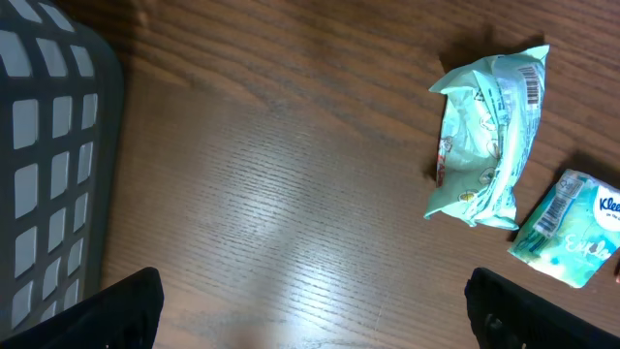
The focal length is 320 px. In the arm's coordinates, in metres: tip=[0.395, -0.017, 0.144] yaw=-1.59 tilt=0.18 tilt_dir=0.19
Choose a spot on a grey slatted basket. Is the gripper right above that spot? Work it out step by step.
Grey slatted basket: pixel (61, 76)
Where the gripper would land: (318, 164)
Offset right in the image ≈ -0.131 m
Offset up in the image ≈ 0.062 m
Image right, in the arm's axes = (cos(yaw), sin(yaw)) = (cos(-1.59), sin(-1.59)) = (-0.019, -1.000)
Image up, in the arm's axes = (-sin(yaw), cos(yaw)) = (1.000, -0.019)
Move = offset right × image right + offset up × image up = -0.131 × (-0.019, -1.000) + 0.062 × (1.000, -0.019) = (0.064, 0.130) m
Goal = tip + move = (0.395, -0.017) + (0.064, 0.130) = (0.459, 0.113) m
Distance to move = √(0.064² + 0.130²) = 0.145 m
Lined up (within 0.02 m)? 0.145 ≥ 0.02, so no
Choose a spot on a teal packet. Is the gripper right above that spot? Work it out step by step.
Teal packet: pixel (494, 88)
Where the gripper would land: (318, 164)
Offset right in the image ≈ 0.103 m
Offset up in the image ≈ 0.059 m
Image right, in the arm's axes = (cos(yaw), sin(yaw)) = (cos(-1.59), sin(-1.59)) = (-0.019, -1.000)
Image up, in the arm's axes = (-sin(yaw), cos(yaw)) = (1.000, -0.019)
Move = offset right × image right + offset up × image up = 0.103 × (-0.019, -1.000) + 0.059 × (1.000, -0.019) = (0.057, -0.104) m
Goal = tip + move = (0.395, -0.017) + (0.057, -0.104) = (0.452, -0.121) m
Distance to move = √(0.057² + (-0.104)²) = 0.119 m
Lined up (within 0.02 m)? 0.119 ≥ 0.02, so no
